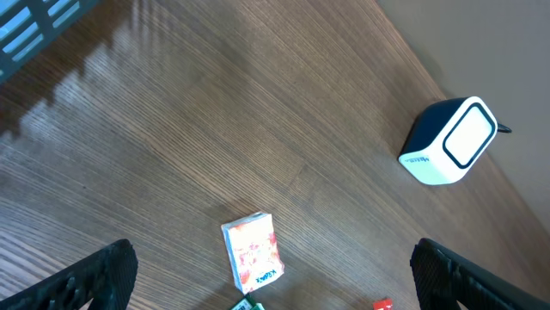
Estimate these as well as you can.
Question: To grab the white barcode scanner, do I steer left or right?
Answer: Right

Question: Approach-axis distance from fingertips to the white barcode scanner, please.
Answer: 29.8cm

